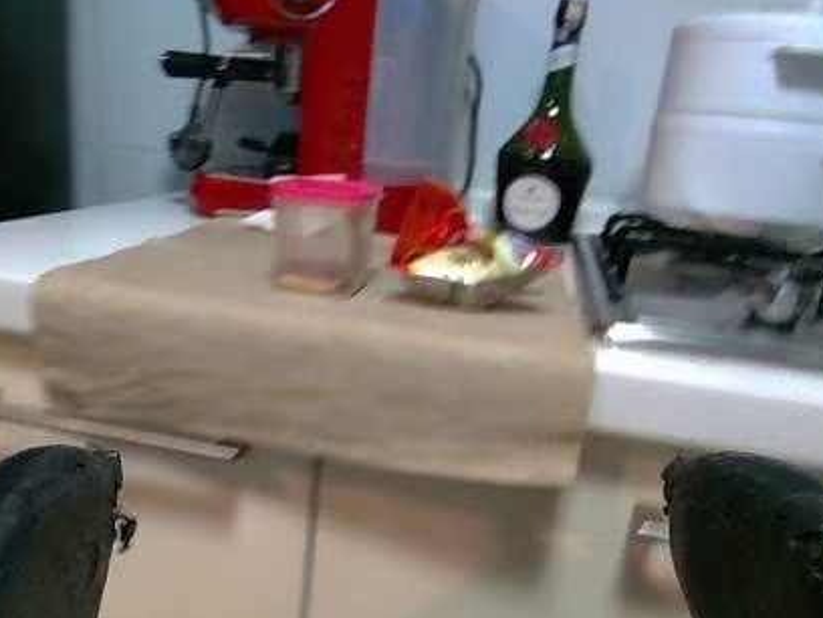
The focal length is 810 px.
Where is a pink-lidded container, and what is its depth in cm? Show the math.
Position in the image: (323, 213)
Edge pixels: (277, 232), (370, 239)
Size in the image = sqrt((370 - 277)^2 + (239 - 232)^2) = 93 px
True size ≈ 5.9 cm
Depth = focal length * true size / size in the image = 810 * 5.9 / 93 = 51.4 cm
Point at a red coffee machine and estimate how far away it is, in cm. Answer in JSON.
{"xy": [356, 11], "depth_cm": 72.4}
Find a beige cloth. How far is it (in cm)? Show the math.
Position in the image: (170, 334)
Edge pixels: (34, 305), (589, 385)
Size in the image = sqrt((589 - 34)^2 + (385 - 305)^2) = 561 px
True size ≈ 32.6 cm
Depth = focal length * true size / size in the image = 810 * 32.6 / 561 = 47.1 cm
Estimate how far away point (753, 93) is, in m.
0.645
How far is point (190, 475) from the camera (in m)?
0.524
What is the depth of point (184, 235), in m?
0.676
